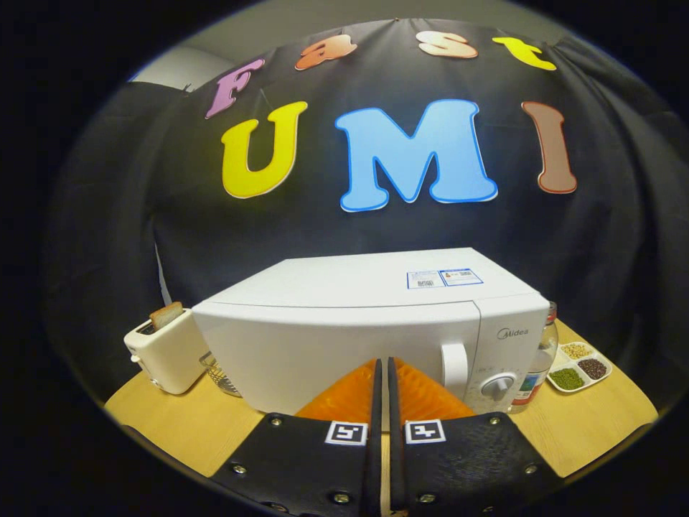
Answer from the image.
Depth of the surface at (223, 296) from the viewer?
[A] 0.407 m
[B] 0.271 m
B
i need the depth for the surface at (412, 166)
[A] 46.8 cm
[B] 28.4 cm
A
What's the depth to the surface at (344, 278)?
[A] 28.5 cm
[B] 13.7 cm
A
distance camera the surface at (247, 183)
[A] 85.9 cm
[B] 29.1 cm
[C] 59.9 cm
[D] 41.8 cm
C
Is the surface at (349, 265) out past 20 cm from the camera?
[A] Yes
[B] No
A
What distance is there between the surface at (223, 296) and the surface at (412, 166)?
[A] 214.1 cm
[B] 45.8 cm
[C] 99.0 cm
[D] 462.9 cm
B
